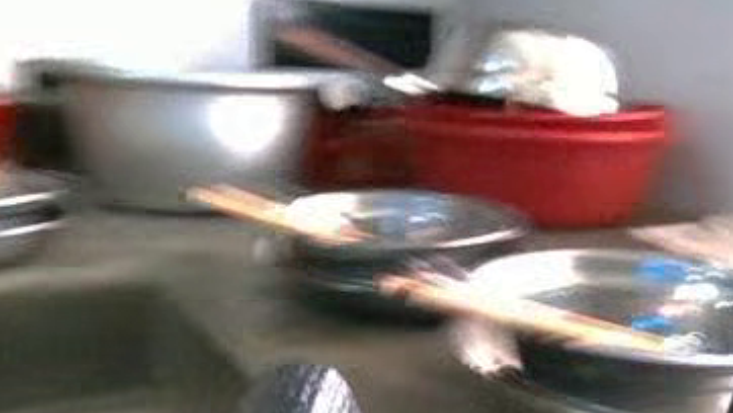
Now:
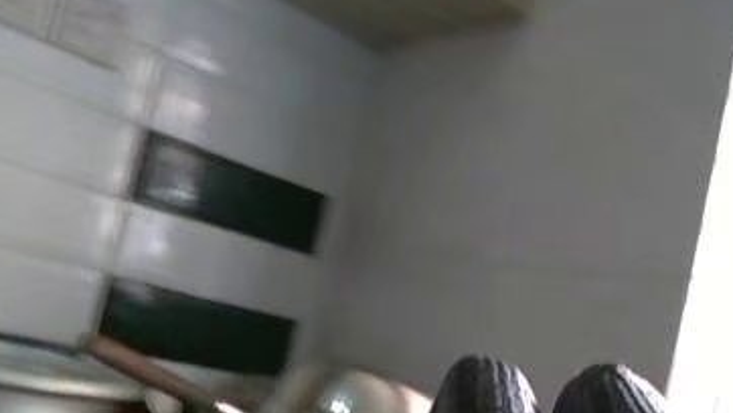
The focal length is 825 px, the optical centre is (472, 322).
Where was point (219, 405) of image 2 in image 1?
[390, 81]
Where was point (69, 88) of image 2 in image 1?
out of view
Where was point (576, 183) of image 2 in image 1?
out of view
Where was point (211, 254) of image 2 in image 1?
out of view
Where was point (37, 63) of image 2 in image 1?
out of view
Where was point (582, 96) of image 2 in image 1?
out of view
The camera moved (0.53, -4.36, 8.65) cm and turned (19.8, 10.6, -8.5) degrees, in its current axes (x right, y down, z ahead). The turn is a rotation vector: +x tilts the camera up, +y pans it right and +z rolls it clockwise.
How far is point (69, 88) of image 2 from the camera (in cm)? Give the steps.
Same point in image 1: out of view, so can't triangulate
Depth by eye ~ 93.9 cm
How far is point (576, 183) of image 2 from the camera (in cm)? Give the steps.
Same point in image 1: out of view, so can't triangulate
Depth by eye ~ 88.5 cm
